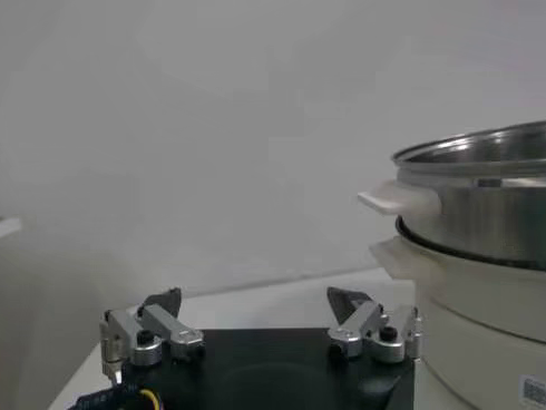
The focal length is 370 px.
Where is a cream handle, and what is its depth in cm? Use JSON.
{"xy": [397, 198], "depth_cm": 31.5}
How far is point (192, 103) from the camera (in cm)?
64.0
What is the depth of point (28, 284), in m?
0.744
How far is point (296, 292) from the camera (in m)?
0.630
